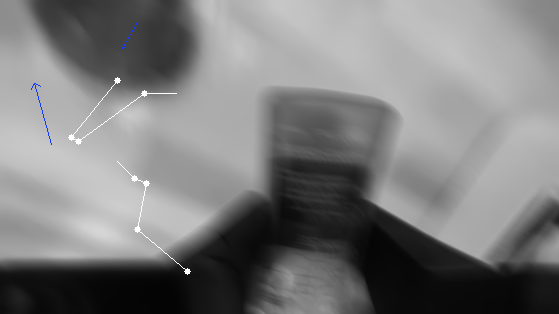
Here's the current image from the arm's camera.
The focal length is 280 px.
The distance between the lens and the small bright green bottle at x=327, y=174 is seventy-three millimetres.
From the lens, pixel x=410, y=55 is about one hundred eighty-one millimetres away.
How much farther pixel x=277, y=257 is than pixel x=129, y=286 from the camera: forty-six millimetres.
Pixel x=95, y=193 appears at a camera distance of one hundred ninety-two millimetres.
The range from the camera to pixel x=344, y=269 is eighty millimetres.
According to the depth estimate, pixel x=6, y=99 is one hundred sixty-one millimetres from the camera.
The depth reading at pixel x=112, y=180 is one hundred ninety millimetres.
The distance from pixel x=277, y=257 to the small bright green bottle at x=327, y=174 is twenty-nine millimetres.
